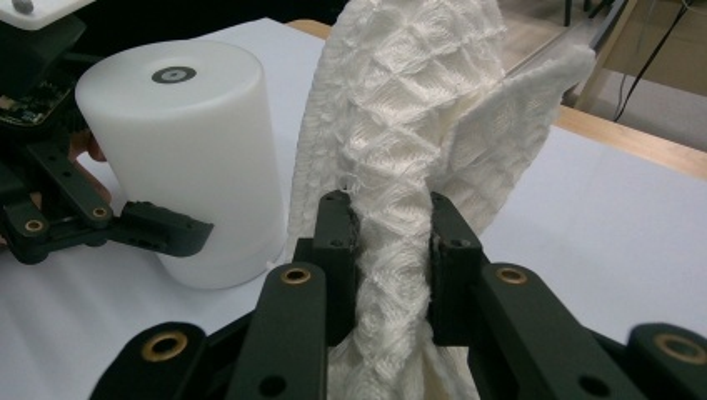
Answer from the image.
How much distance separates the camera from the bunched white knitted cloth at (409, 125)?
Approximately 9.3 cm.
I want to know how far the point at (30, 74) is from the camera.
It's roughly 14.2 cm from the lens.
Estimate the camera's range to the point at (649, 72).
Roughly 122.5 cm from the viewpoint.
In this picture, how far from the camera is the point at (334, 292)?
I'd say 7.8 cm.
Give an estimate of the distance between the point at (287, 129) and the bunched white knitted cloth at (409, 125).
Approximately 27.9 cm.
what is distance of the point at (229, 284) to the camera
Around 22.2 cm.
